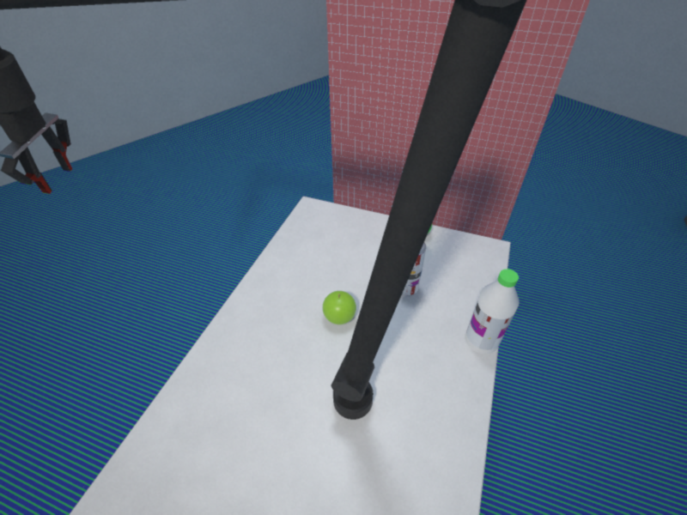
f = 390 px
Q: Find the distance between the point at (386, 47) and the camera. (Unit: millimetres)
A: 1023 millimeters
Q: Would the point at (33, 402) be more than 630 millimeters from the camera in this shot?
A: Yep
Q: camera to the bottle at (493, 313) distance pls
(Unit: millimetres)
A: 684 millimeters
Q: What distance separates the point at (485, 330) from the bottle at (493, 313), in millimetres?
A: 52 millimeters
